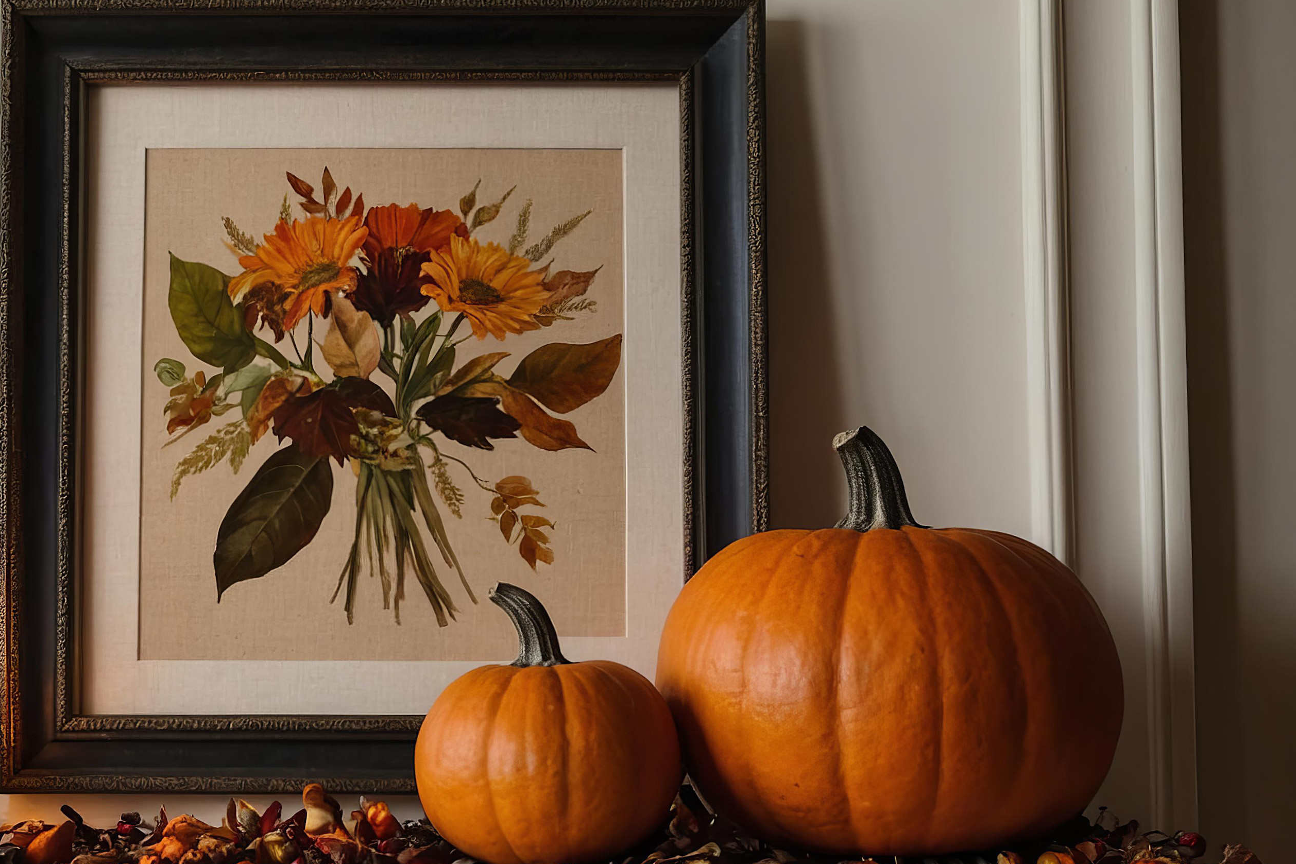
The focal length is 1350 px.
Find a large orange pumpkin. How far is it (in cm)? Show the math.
Pixel: (892, 681)
Opposite edges: (659, 649), (1121, 709)
Span in pixels = √((1121 − 659)² + (709 − 649)²) = 466 px
Real span ≈ 24.8 cm
Depth = focal length × real span ÷ span in pixels = 1350 × 24.8 ÷ 466 = 71.8 cm
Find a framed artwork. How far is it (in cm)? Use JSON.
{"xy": [360, 362], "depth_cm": 93.8}
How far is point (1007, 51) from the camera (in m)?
0.957
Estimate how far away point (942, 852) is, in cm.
73.3
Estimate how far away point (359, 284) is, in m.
0.941
